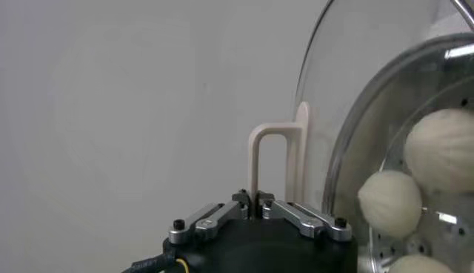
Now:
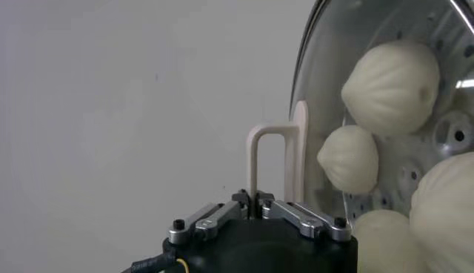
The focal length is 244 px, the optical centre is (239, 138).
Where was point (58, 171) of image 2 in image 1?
[92, 154]
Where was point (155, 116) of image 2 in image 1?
[196, 122]
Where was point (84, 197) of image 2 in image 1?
[110, 184]
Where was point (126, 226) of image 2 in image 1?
[143, 220]
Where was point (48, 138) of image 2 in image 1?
[91, 121]
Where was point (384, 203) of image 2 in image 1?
[422, 251]
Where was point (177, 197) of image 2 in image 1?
[198, 203]
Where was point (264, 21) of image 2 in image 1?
[315, 57]
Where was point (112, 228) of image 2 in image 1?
[129, 220]
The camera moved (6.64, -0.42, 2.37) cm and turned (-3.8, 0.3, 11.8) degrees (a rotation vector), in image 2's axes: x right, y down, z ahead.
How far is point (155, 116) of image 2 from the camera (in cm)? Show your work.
Same point in image 1: (196, 122)
Lens distortion: small
Corrected for the turn = (196, 122) rotated by (3.8, -0.3, -11.8) degrees = (190, 115)
Parallax in x = 190 - 155 = 35 px
Pixels from centre = 190 - 239 = -49 px
Depth = (focal length · move right - pixels from centre · move ahead) / parallax = (244 · 6.64 - (-49) · 2.37) / 35 = (1620.16 - (-116.13)) / 35 = 1736.29 / 35 = 49.6 cm
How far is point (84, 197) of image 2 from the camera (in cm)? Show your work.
Same point in image 1: (110, 184)
Lens distortion: small
Corrected for the turn = (110, 184) rotated by (3.8, -0.3, -11.8) degrees = (121, 193)
Parallax in x = 121 - 84 = 37 px
Pixels from centre = 121 - 239 = -118 px
Depth = (focal length · move right - pixels from centre · move ahead) / parallax = (244 · 6.64 - (-118) · 2.37) / 37 = (1620.16 - (-279.66)) / 37 = 1899.82 / 37 = 51.3 cm
